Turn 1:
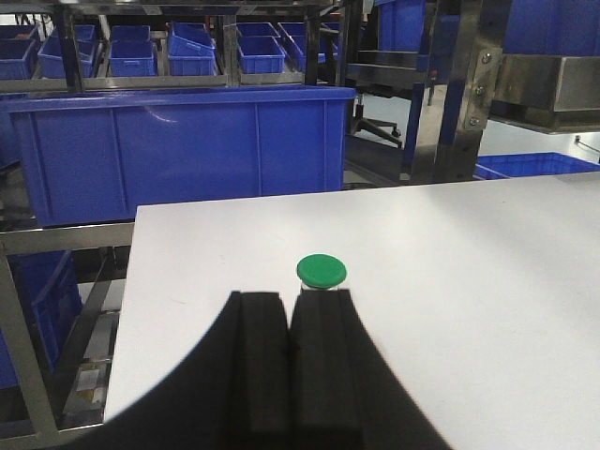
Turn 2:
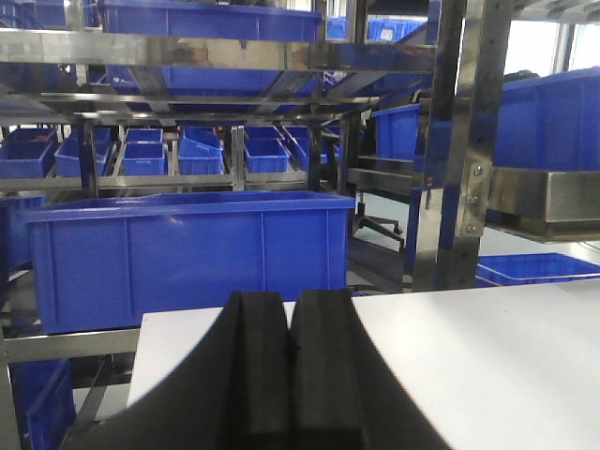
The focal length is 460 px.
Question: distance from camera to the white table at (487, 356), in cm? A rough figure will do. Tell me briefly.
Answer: Approximately 52 cm.

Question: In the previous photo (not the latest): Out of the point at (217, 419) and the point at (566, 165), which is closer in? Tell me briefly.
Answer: Should be the point at (217, 419).

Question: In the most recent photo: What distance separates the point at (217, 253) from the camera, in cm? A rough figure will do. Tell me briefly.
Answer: Its depth is about 67 cm.

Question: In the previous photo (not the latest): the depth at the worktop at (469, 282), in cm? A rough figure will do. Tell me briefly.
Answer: The worktop at (469, 282) sits about 45 cm away.

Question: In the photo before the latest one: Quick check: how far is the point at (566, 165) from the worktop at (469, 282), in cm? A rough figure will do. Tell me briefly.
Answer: Just about 142 cm.

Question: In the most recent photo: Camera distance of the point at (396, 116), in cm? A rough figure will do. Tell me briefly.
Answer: Maybe 133 cm.

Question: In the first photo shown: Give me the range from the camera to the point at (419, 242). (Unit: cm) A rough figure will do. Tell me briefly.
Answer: 52 cm.

